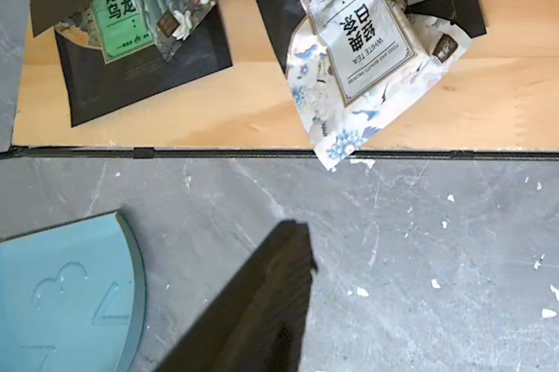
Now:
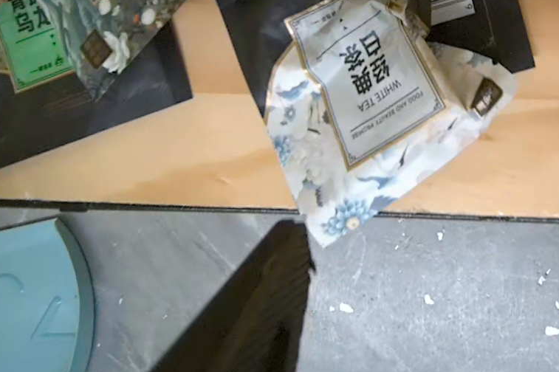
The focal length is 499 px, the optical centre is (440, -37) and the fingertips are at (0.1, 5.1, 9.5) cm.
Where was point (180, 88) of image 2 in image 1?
[224, 58]
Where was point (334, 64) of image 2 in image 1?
[335, 31]
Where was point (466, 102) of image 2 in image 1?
[429, 51]
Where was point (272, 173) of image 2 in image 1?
[291, 120]
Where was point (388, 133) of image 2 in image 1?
[373, 76]
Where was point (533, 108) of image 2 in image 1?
[487, 65]
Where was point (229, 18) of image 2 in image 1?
[260, 1]
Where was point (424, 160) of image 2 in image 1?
[400, 97]
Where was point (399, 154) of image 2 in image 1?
[381, 92]
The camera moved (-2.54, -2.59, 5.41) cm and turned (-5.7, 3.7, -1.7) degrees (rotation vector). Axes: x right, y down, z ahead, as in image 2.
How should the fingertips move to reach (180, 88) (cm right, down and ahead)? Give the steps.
Same point in image 1: (224, 58)
Lens distortion: small
With the camera's turn undone = (224, 58) rotated by (5.7, -3.7, 1.7) degrees = (186, 2)
Parallax in y = 2 − 88 = -86 px
Pixels from centre = 2 − (-37) = 39 px
Depth = (focal length × move down − pixels from centre × move ahead) / parallax = (499 × (-2.59) − 39 × 5.41) / (-86) = (-1292.41 − 210.99) / (-86) = -1503.4 / (-86) = 17.5 cm
Right of the camera ≈ -9.2 cm
Down from the camera ≈ 4.1 cm
Offset = (right, down, depth) − fingertips = (-9.2, 4.1, 17.5) − (0.1, 5.1, 9.5) = (-9.3, -1.0, 8.0) cm
If I closed now, would that point be between the fingertips? no
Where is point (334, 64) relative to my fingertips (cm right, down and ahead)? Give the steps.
Same point in image 1: (335, 31)
Lens distortion: small
With the camera's turn undone = (335, 31) rotated by (5.7, -3.7, 1.7) degrees = (301, -22)
Parallax in y = -22 − 64 = -86 px
Pixels from centre = -22 − (-37) = 15 px
Depth = (focal length × move down − pixels from centre × move ahead) / parallax = (499 × (-2.59) − 15 × 5.41) / (-86) = (-1292.41 − 81.15) / (-86) = -1373.56 / (-86) = 16.0 cm
Right of the camera ≈ -3.4 cm
Down from the camera ≈ 3.0 cm
Offset = (right, down, depth) − fingertips = (-3.4, 3.0, 16.0) − (0.1, 5.1, 9.5) = (-3.5, -2.1, 6.5) cm
If I closed now, would that point be between the fingertips? no
